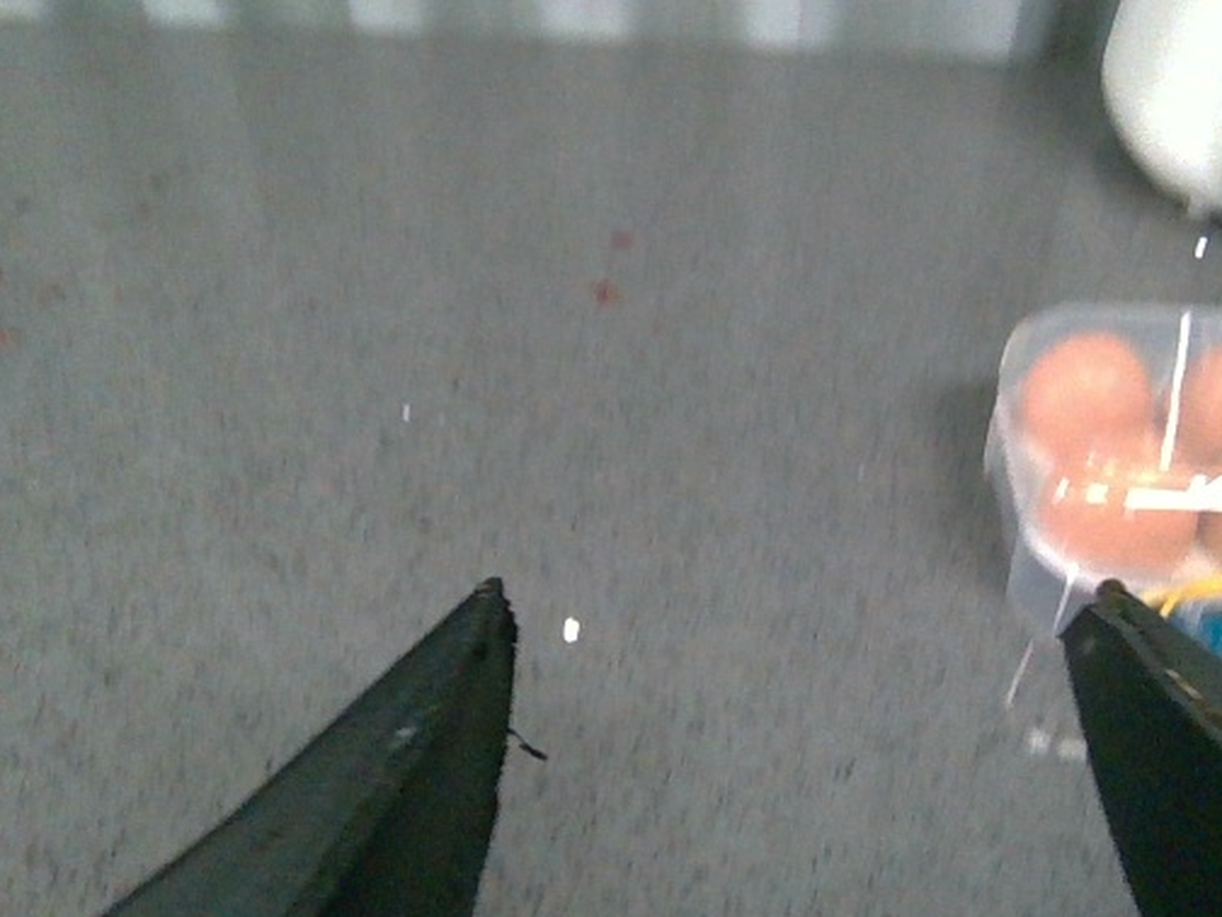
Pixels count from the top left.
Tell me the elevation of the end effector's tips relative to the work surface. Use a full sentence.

To bring its tips level with the work surface, the hand must descend 15.4 cm.

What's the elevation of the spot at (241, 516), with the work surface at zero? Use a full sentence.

Relative to the work surface, the height of the spot at (241, 516) is 0.0 cm.

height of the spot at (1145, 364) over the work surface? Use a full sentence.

Measured up from the work surface, the spot at (1145, 364) is at 5.3 cm.

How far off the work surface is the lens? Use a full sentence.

The lens's height over the work surface is 23.5 cm.

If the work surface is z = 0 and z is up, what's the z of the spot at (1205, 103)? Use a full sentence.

Relative to the work surface, the height of the spot at (1205, 103) is 6.7 cm.

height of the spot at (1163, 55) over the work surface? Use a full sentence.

The spot at (1163, 55) is 7.9 cm above the work surface.

